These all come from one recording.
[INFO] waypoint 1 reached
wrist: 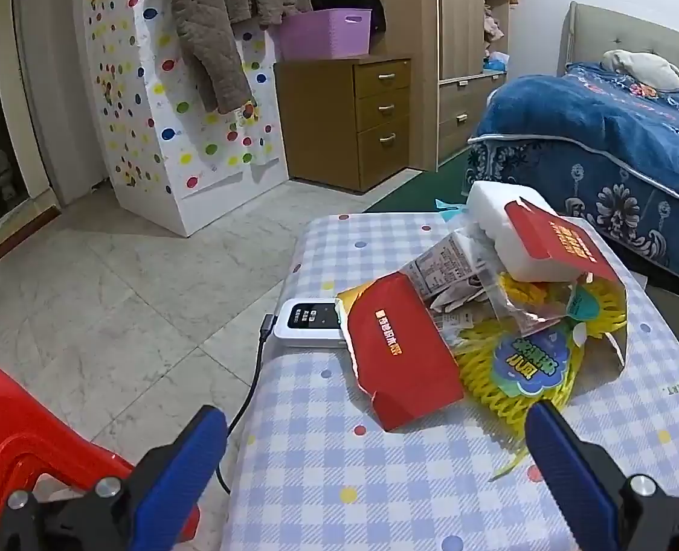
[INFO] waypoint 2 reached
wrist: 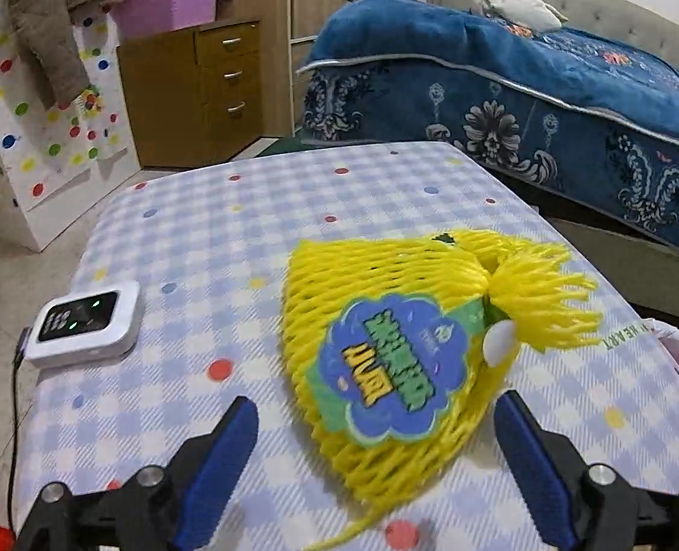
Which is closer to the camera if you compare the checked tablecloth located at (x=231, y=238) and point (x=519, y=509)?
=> point (x=519, y=509)
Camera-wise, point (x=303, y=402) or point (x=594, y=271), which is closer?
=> point (x=303, y=402)
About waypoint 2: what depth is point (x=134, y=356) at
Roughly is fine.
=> approx. 0.2m
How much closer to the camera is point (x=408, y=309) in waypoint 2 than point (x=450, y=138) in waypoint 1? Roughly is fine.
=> 1.6m
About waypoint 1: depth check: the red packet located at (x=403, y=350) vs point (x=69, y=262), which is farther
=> point (x=69, y=262)
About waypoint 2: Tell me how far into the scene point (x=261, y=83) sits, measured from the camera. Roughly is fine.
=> approx. 1.5m
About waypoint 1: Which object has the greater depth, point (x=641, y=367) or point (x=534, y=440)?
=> point (x=641, y=367)
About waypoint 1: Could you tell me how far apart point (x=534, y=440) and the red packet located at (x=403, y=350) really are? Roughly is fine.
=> approx. 0.2m
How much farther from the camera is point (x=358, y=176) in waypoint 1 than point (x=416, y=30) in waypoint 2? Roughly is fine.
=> 1.1m
